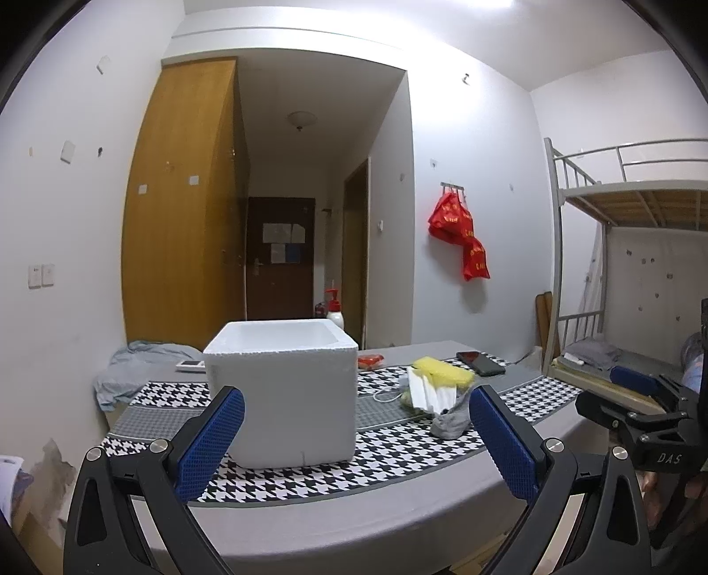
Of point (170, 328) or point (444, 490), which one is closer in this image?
point (444, 490)

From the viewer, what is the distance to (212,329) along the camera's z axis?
5.300 feet

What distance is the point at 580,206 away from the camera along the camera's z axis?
4.160 feet

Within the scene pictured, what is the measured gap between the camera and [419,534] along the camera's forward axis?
0.701 ft

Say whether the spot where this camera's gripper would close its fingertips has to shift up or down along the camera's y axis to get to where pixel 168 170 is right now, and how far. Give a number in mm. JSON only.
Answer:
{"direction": "up", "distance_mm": 869}

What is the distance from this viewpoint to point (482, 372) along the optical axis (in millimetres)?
604

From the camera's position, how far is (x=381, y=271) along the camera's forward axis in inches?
85.95

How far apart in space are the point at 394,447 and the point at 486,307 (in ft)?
6.029

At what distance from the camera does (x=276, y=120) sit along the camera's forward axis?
229.9 centimetres

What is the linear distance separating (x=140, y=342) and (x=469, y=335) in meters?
2.255

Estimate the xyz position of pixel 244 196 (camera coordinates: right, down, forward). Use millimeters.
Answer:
(-1492, -1484, 3202)

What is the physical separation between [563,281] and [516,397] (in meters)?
2.308

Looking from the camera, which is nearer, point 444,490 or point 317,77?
point 444,490

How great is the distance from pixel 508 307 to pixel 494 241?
0.558 metres

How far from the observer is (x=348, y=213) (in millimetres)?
3035

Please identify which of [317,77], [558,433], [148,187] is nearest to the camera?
[558,433]

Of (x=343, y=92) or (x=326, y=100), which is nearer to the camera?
(x=343, y=92)

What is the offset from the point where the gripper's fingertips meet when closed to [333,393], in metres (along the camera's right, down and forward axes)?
(-0.026, 0.063, 0.172)

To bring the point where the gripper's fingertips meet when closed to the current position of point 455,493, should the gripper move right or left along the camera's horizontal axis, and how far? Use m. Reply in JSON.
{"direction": "right", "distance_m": 0.117}

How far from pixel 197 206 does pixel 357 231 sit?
197.3 centimetres

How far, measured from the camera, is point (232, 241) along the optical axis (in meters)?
2.498

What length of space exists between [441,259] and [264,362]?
5.394 ft

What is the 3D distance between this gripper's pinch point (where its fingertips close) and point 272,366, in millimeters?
175

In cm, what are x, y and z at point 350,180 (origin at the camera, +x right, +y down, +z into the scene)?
(-6.0, -142.7, 281.4)

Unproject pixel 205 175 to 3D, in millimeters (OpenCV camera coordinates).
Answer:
(-891, -785, 1304)

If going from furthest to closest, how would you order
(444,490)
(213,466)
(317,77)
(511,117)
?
(511,117), (317,77), (444,490), (213,466)

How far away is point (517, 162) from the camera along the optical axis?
6.156 ft
